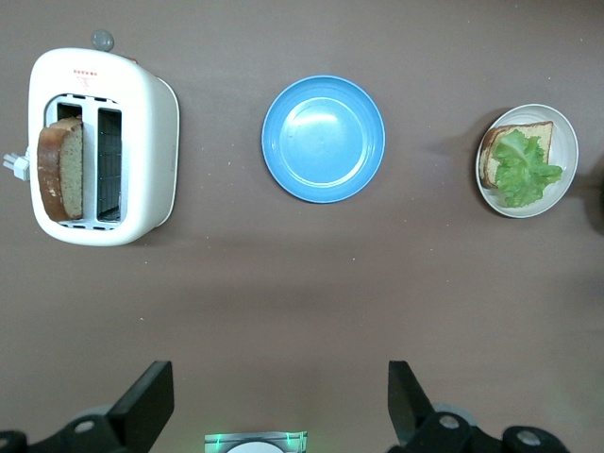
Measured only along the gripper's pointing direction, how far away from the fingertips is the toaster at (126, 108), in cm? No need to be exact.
26 centimeters

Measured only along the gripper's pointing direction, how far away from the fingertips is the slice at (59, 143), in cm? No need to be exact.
21 centimeters

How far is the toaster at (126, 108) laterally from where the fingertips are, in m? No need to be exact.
left by 0.19 meters

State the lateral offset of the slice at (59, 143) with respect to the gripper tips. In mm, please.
left by 234 millimeters

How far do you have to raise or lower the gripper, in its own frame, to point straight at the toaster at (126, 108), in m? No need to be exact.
up by 0.18 meters

